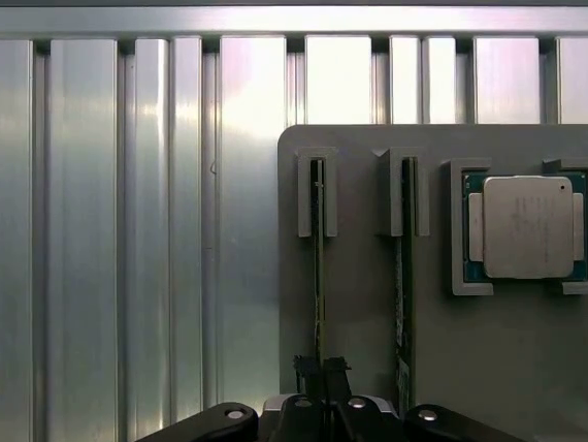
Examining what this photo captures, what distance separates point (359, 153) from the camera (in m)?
0.181

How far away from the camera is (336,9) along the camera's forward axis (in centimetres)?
19.0

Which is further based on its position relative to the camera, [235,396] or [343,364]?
[235,396]

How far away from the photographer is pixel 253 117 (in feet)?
0.618

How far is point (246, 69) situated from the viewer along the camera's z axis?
0.621ft

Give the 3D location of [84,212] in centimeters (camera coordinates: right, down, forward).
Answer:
(-9.8, -0.4, 18.9)

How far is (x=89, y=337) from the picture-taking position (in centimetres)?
18.9

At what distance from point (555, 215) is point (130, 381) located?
202mm

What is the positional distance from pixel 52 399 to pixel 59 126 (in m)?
0.127

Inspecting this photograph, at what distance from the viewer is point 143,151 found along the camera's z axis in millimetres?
191

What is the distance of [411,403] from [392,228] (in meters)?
0.071

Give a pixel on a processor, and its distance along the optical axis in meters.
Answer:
(527, 225), 0.166 meters

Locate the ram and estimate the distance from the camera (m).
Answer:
(317, 264), 0.171 m

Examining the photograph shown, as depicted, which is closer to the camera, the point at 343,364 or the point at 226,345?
the point at 343,364

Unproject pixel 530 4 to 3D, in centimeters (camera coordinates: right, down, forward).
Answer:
(11.4, -10.4, 19.1)

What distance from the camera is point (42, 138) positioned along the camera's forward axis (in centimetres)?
19.1

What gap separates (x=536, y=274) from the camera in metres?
0.166

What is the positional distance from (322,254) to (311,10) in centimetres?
11.6
